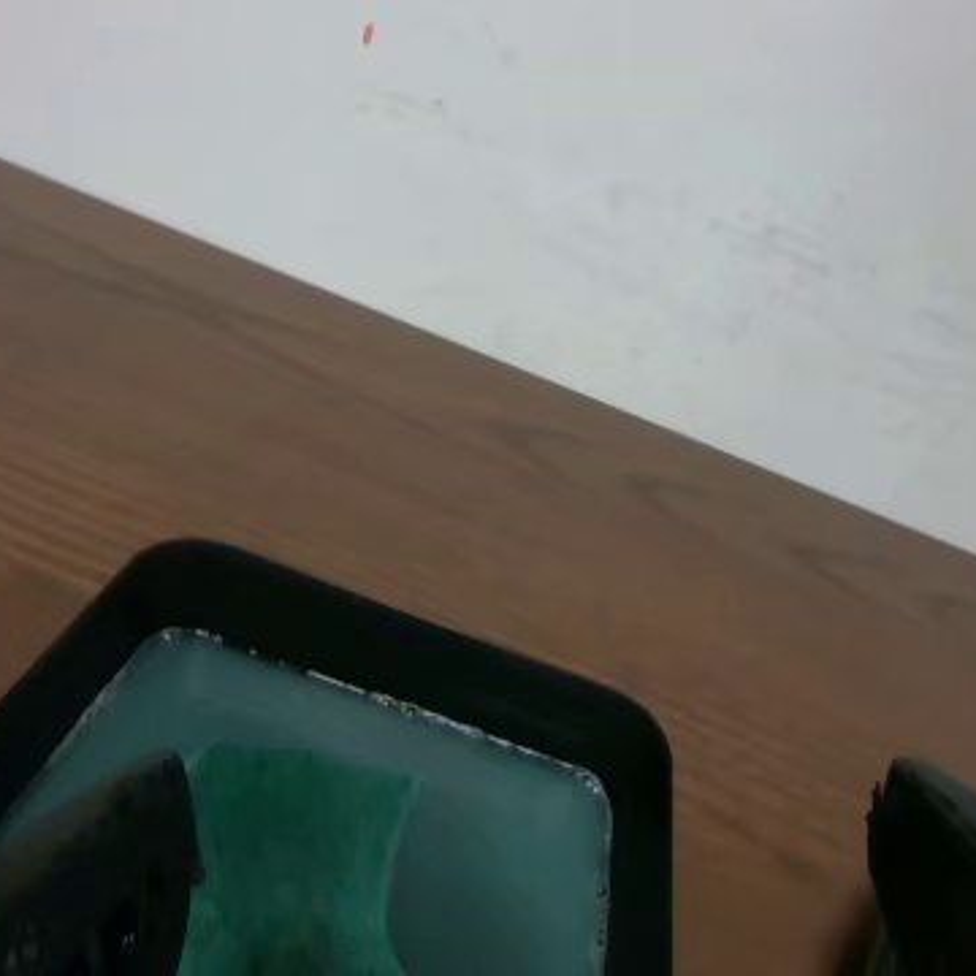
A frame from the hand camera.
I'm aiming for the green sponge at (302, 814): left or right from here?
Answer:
left
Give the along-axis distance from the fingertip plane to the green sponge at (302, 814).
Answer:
10.5 centimeters
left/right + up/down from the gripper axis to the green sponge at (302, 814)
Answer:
left 6.3 centimeters and down 11.3 centimeters
